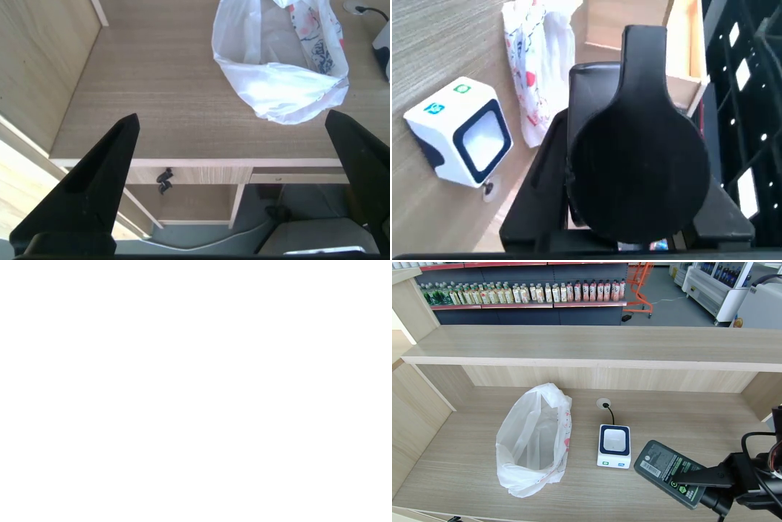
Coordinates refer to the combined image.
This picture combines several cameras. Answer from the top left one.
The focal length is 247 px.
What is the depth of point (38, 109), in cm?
33.9
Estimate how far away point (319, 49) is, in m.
0.435
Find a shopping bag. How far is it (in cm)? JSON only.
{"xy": [283, 67], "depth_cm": 33.8}
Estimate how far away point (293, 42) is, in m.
0.492
